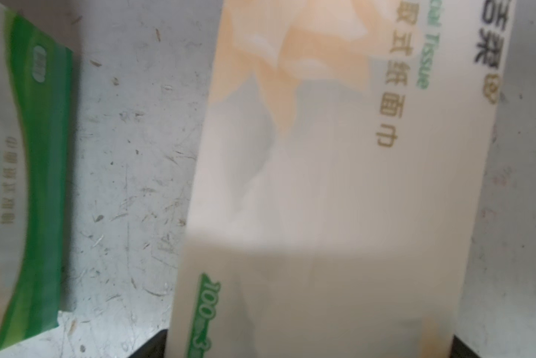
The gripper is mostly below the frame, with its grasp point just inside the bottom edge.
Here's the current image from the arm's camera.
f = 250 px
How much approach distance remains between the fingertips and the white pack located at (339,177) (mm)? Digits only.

8

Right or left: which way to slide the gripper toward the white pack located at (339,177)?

right

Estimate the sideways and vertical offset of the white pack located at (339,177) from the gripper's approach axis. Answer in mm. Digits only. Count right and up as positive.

13, 61

